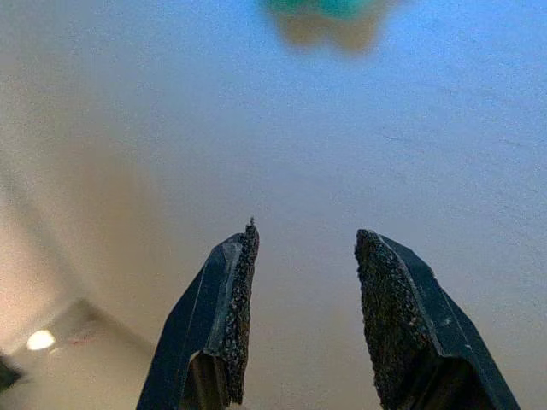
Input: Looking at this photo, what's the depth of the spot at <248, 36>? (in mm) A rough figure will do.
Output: 215mm
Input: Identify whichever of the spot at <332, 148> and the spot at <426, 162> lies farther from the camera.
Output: The spot at <332, 148>
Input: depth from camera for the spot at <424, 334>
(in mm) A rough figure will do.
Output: 70mm
